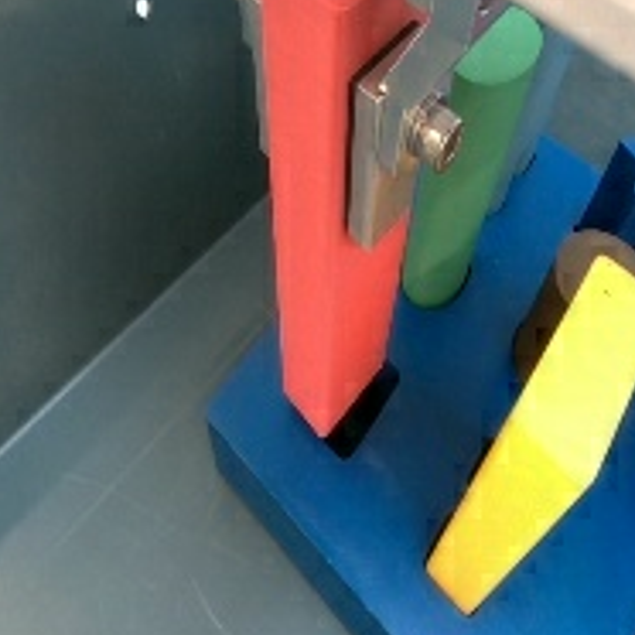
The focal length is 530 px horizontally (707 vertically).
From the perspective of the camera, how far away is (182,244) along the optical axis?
31.6 cm

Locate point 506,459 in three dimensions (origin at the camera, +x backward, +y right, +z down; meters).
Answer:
(-0.137, 0.048, 0.027)

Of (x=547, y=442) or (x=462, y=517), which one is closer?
(x=547, y=442)

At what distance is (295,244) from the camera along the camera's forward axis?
0.513 ft

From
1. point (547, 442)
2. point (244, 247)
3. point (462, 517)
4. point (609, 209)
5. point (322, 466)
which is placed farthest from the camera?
point (244, 247)

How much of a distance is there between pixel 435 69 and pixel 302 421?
146mm

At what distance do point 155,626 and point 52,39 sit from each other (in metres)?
0.201

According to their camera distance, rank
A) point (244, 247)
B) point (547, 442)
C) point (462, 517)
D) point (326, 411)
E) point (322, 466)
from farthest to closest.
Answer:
point (244, 247)
point (322, 466)
point (326, 411)
point (462, 517)
point (547, 442)

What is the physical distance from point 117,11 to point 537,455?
226 millimetres

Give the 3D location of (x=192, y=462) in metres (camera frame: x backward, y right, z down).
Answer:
(-0.276, -0.064, 0.056)

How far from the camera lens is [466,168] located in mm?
207

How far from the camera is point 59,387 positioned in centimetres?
28.6

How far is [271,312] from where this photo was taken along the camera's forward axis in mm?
315

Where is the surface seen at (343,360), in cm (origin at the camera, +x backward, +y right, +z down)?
(-19.1, 0.9, 1.1)

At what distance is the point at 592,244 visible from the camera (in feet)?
0.712

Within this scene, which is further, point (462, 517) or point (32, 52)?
point (32, 52)

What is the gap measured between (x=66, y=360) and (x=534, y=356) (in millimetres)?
234

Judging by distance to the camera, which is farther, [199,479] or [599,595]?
[199,479]

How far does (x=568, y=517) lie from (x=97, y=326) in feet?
0.791

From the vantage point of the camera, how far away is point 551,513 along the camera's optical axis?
0.137 metres

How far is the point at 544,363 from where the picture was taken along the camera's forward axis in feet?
0.443

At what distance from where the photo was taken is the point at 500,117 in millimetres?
193

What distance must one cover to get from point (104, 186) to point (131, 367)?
0.252ft
